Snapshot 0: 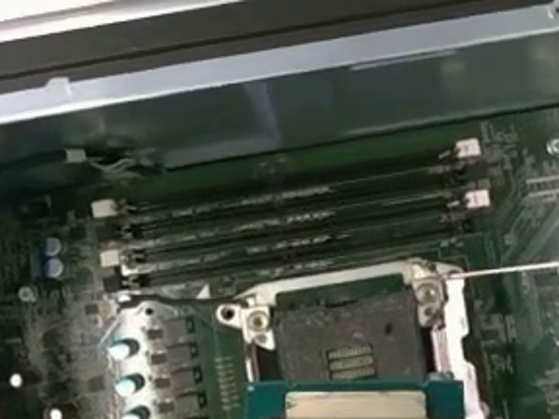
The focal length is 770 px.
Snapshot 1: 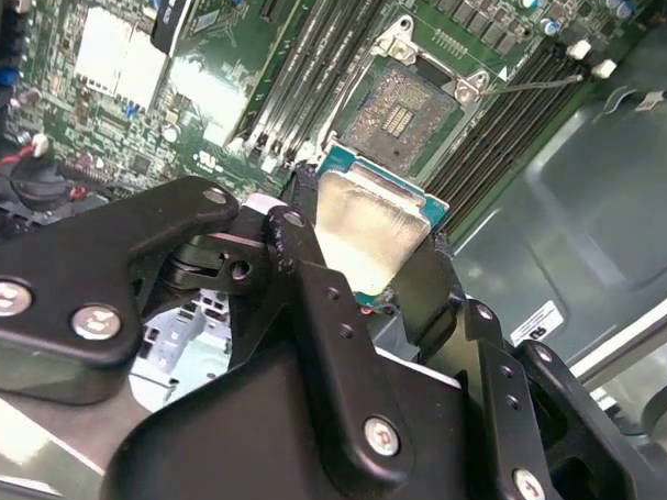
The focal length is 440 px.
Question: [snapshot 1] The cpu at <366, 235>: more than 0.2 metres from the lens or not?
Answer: no

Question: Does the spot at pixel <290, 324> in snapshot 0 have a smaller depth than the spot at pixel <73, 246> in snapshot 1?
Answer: no

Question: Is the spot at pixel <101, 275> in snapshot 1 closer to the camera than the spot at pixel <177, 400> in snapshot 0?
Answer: yes

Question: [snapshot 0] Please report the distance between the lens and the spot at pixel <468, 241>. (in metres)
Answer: 0.316

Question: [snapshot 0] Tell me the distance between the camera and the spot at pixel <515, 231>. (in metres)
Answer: 0.315

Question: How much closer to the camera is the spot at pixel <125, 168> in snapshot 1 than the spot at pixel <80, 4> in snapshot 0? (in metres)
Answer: 0.066

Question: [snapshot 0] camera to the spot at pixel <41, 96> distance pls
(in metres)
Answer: 0.178

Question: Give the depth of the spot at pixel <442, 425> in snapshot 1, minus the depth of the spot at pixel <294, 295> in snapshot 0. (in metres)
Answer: -0.237

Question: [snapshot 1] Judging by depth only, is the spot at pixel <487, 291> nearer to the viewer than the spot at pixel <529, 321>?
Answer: no

